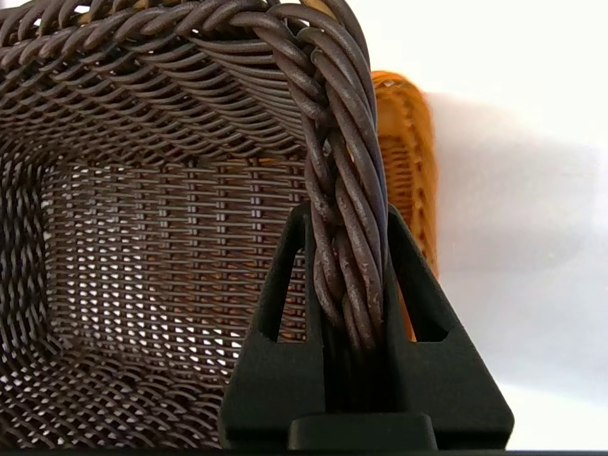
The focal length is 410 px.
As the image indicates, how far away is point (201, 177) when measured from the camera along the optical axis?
23.5 cm

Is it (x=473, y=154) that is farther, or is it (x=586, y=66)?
(x=473, y=154)

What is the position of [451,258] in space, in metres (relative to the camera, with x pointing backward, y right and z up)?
(-0.361, 0.130, -0.027)

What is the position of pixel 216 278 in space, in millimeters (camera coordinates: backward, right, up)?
(-238, -51, -30)

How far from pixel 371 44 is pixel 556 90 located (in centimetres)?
15.2

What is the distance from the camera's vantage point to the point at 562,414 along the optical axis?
33.7cm

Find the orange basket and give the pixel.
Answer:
[404,159]

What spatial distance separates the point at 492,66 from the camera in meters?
0.312

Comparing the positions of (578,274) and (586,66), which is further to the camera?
(578,274)

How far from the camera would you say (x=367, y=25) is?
358mm

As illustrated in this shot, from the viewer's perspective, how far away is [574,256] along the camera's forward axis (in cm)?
30.9

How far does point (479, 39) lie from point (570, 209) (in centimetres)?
14.6

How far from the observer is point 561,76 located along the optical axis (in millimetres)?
289

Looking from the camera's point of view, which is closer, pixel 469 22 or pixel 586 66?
pixel 586 66

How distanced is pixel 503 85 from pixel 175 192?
0.254m

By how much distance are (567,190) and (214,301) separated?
265 mm

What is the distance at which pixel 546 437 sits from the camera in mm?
349

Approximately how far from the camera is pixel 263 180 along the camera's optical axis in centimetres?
22.0
